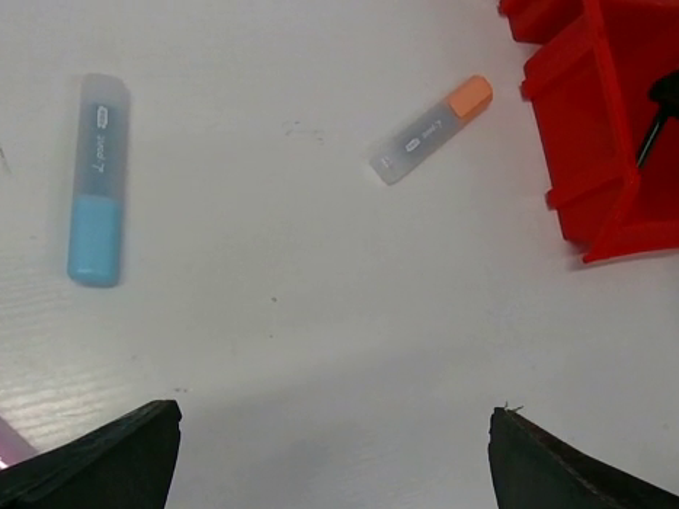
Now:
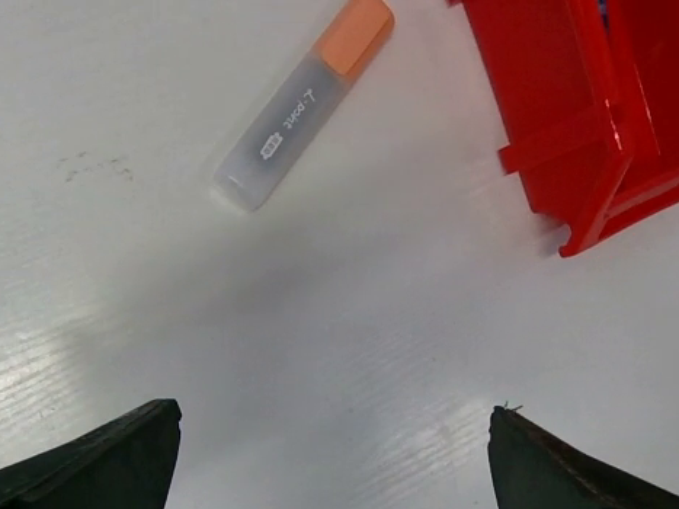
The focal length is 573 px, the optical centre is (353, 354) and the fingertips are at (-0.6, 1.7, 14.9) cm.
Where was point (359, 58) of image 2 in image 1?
[471, 111]
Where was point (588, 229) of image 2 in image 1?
[603, 243]
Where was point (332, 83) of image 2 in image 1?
[453, 120]
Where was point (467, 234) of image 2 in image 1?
[519, 241]
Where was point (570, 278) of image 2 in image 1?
[584, 291]
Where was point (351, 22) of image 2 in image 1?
[469, 89]
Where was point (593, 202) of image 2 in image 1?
[608, 223]
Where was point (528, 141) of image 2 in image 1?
[565, 184]
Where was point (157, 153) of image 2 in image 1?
[341, 133]
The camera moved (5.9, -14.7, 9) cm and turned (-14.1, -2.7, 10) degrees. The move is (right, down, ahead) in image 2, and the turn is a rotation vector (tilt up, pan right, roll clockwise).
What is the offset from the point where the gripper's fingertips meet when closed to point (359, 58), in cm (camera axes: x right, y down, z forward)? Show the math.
In image 1: (471, 111)
Lens distortion: small
Corrected for the turn = (471, 111) rotated by (14.1, 2.7, -10) degrees = (455, -106)
Parallax in y = -106 - 58 = -164 px
Pixels from centre = -106 - 354 = -460 px
Depth = (focal length * move down - pixels from centre * move ahead) / parallax = (573 * (-14.7) - (-460) * 9) / (-164) = (-8423.1 - (-4140)) / (-164) = -4283.1 / (-164) = 26.1 cm
Right of the camera = (x - centre x) * depth / focal length = (359 - 353) * 26.1 / 573 = 0.3 cm
Down from the camera = (y - centre y) * depth / focal length = (58 - 354) * 26.1 / 573 = -13.5 cm
From the fingertips = (right, down, depth) - fingertips = (0.3, -13.5, 26.1) - (-0.6, 1.7, 14.9) = (0.9, -15.2, 11.2) cm
Between the fingers? no
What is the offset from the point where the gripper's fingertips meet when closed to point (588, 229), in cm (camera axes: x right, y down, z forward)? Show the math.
In image 1: (603, 243)
Lens distortion: small
Corrected for the turn = (603, 243) rotated by (14.1, 2.7, -10) degrees = (622, 31)
Parallax in y = 31 - 229 = -198 px
Pixels from centre = 31 - 354 = -323 px
Depth = (focal length * move down - pixels from centre * move ahead) / parallax = (573 * (-14.7) - (-323) * 9) / (-198) = (-8423.1 - (-2907)) / (-198) = -5516.1 / (-198) = 27.9 cm
Right of the camera = (x - centre x) * depth / focal length = (588 - 353) * 27.9 / 573 = 11.4 cm
Down from the camera = (y - centre y) * depth / focal length = (229 - 354) * 27.9 / 573 = -6.1 cm
From the fingertips = (right, down, depth) - fingertips = (11.4, -6.1, 27.9) - (-0.6, 1.7, 14.9) = (12.0, -7.8, 13.0) cm
Between the fingers? no
